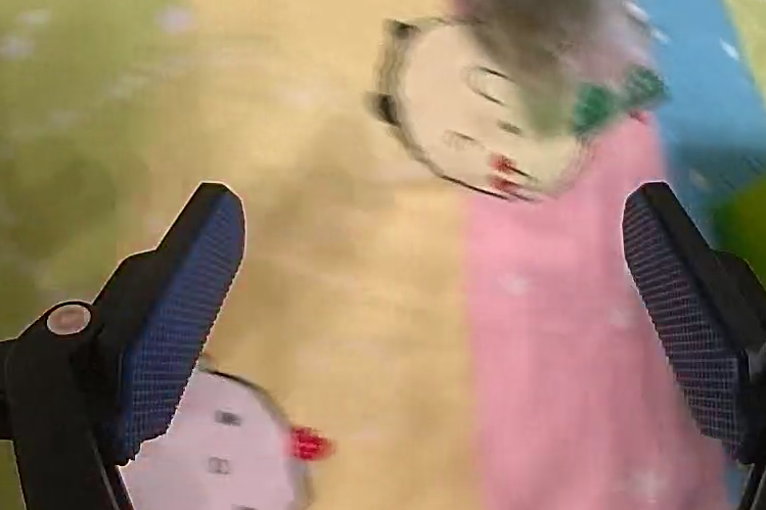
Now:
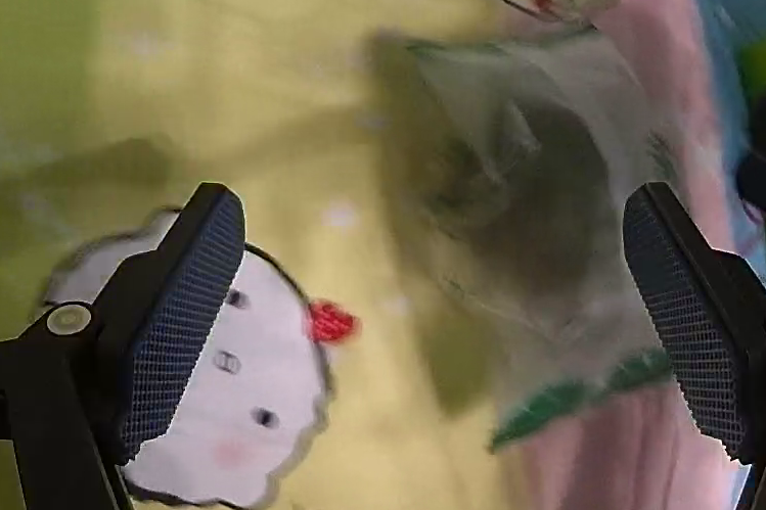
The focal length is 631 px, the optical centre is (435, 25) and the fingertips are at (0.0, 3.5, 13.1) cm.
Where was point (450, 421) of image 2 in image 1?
out of view
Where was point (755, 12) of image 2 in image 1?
[733, 171]
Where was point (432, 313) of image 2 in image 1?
[402, 446]
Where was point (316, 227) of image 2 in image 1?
[299, 370]
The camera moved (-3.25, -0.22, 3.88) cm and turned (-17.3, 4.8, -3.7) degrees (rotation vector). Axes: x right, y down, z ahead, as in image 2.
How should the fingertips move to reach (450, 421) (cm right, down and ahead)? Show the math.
Match in image 1: out of view, so can't triangulate
Depth by eye ≈ 14.5 cm
Right of the camera ≈ 0.4 cm
Down from the camera ≈ 10.6 cm
Offset = (right, down, depth) − fingertips = (0.4, 10.6, 14.5) − (0.0, 3.5, 13.1) = (0.4, 7.1, 1.4) cm
Between the fingers? no
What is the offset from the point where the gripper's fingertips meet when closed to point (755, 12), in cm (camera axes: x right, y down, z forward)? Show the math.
Match in image 1: (733, 171)
Lens distortion: large, but it mostly cancels out here
Corrected for the turn = (733, 171) rotated by (17.3, -4.8, 3.7) degrees = (660, -8)
Disparity in x = 660 − 755 = -95 px
Pixels from centre = 660 − 435 = 225 px
Depth = (focal length × move right − pixels from centre × move ahead) / disparity = (631 × (-3.25) − 225 × 3.88) / (-95) = (-2050.75 − 873) / (-95) = -2923.75 / (-95) = 30.8 cm
Right of the camera ≈ 17.2 cm
Down from the camera ≈ -0.7 cm
Offset = (right, down, depth) − fingertips = (17.2, -0.7, 30.8) − (0.0, 3.5, 13.1) = (17.2, -4.2, 17.7) cm
Between the fingers? no
